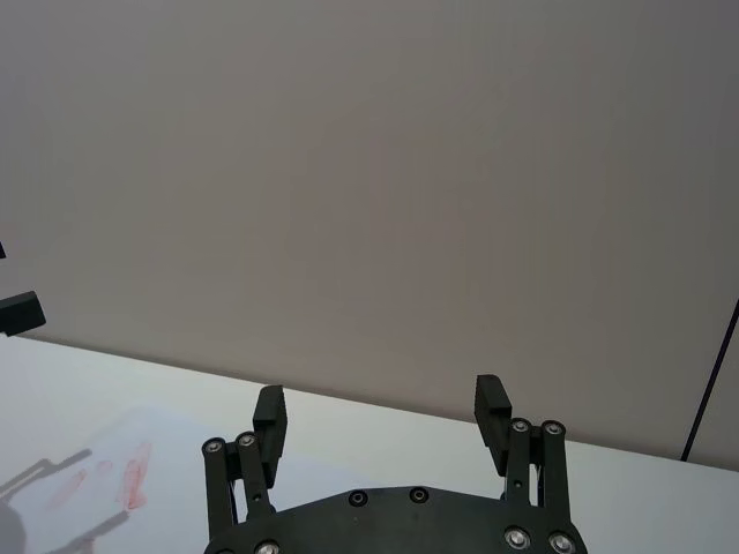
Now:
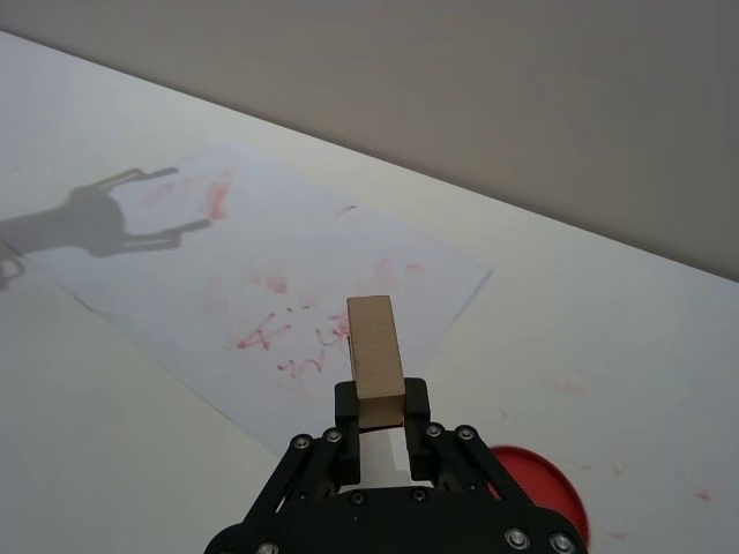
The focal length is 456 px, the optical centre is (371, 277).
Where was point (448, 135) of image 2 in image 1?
[359, 362]
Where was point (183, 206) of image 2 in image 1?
[96, 499]
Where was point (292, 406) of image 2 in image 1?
out of view
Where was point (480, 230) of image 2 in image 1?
[405, 459]
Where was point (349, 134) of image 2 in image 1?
[267, 371]
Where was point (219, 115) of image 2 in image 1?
[136, 373]
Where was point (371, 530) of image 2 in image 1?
on the gripper
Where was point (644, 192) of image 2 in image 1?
[541, 387]
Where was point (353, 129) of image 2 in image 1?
[271, 367]
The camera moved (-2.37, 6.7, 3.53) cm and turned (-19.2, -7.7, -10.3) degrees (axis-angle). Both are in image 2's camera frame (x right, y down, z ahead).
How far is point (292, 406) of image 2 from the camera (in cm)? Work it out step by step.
In image 1: out of view, so can't triangulate
Estimated depth ≈ 25.7 cm
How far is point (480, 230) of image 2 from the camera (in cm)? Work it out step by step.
In image 1: (405, 459)
Lens distortion: small
With the camera's turn undone = (405, 459) rotated by (19.2, 7.7, 10.3) degrees = (445, 308)
Shift in y = 308 - 230 = 78 px
Pixels from centre = 308 - 277 = 31 px
Depth = (focal length · move down - pixels from centre · move ahead) / shift = (456 · 6.7 - 31 · 3.53) / 78 = (3055.2 - 109.43) / 78 = 2945.77 / 78 = 37.8 cm
